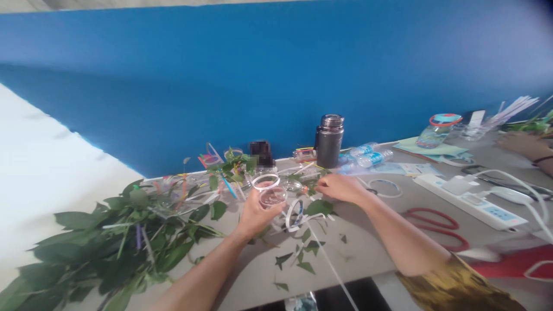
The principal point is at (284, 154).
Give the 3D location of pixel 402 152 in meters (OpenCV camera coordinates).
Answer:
(0.532, -0.014, 0.614)

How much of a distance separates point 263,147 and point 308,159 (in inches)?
8.59

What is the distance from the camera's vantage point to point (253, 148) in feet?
1.795

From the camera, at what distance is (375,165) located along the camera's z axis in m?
0.553

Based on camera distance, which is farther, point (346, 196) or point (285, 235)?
point (285, 235)

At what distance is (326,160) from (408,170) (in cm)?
29.9

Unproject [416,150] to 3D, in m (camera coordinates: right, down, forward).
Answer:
(0.597, -0.027, 0.616)

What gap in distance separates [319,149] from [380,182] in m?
0.249

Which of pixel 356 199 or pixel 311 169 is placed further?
pixel 311 169

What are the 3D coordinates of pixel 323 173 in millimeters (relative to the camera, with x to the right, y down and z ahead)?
(150, 98, 525)

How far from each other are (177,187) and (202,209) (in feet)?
0.658

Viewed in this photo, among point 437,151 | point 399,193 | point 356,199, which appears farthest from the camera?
point 437,151

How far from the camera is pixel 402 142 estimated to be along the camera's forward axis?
68.4cm

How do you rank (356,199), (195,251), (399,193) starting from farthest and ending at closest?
(399,193) > (195,251) > (356,199)

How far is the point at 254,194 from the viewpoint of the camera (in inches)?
11.81

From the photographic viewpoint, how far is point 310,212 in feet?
1.222

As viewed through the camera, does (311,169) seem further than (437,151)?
No

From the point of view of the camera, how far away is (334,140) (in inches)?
18.25

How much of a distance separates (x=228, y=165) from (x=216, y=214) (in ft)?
0.620

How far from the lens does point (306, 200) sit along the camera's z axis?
41.5 cm

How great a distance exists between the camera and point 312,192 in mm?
433

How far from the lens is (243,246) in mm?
256

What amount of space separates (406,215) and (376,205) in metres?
0.173
